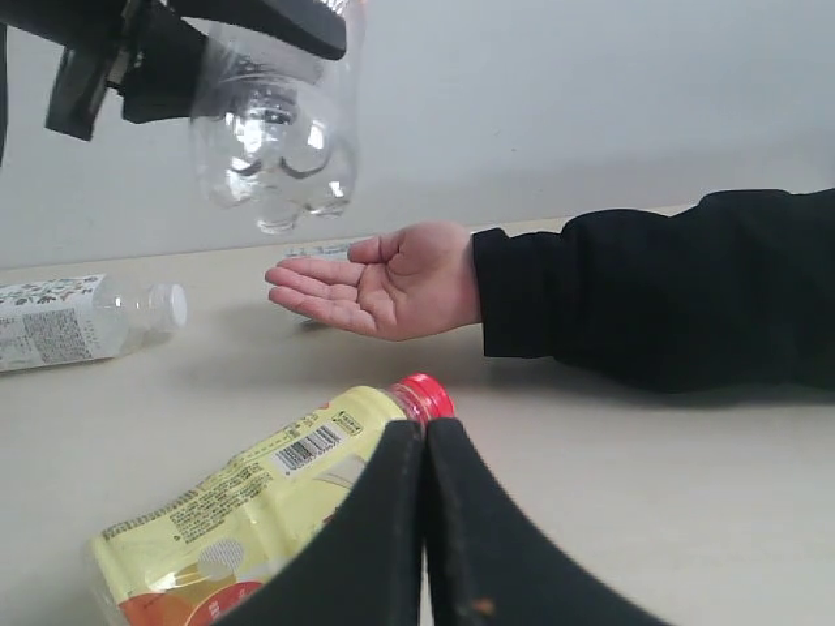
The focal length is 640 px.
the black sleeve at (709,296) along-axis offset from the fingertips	22.7cm.
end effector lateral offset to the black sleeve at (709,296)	Right: 16.1cm.
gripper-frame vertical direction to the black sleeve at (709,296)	Down.
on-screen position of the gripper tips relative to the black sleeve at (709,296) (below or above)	Below.
